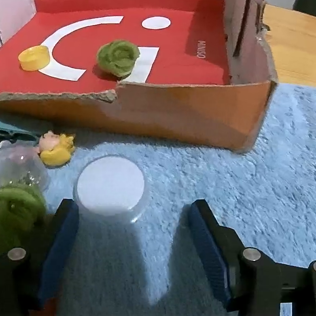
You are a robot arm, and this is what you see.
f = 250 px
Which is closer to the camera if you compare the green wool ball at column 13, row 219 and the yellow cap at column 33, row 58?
the green wool ball
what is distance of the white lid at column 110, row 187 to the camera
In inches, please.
5.0 in
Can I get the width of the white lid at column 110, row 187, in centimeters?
3.7 cm
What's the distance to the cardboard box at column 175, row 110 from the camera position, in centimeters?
11.9 cm
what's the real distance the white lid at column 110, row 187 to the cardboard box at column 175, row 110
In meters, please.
0.051 m
